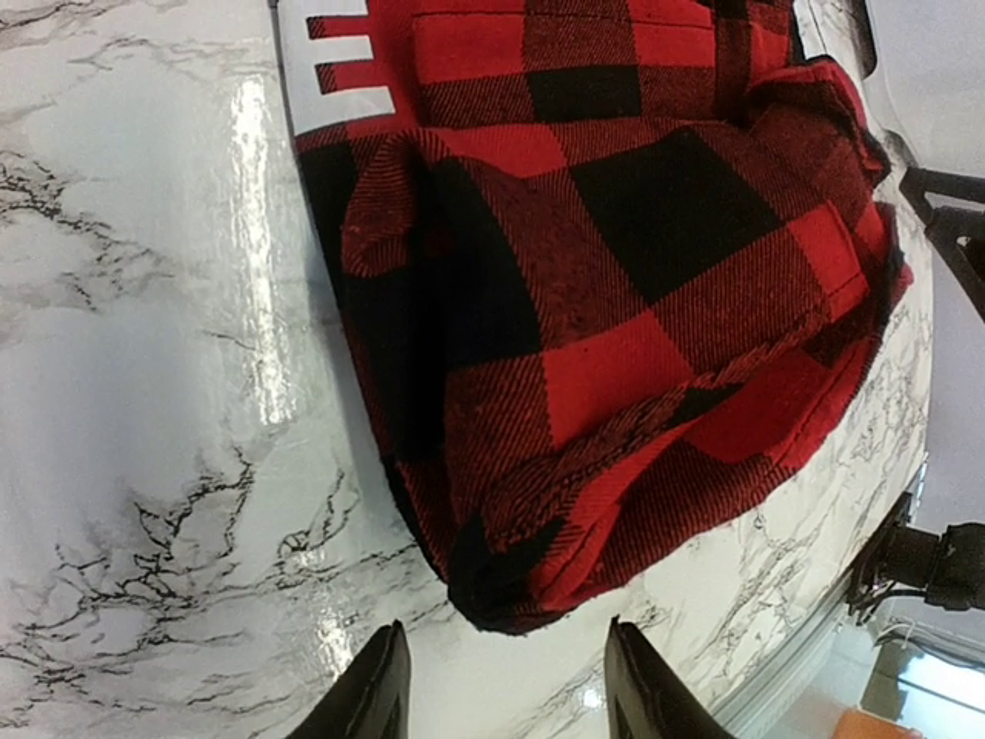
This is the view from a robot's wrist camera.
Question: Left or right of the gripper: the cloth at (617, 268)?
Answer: Right.

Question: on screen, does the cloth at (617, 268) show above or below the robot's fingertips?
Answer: Above.

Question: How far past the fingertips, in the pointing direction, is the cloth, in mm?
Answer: ~42 mm.

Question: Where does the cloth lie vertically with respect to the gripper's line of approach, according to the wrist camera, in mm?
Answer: 65 mm up.

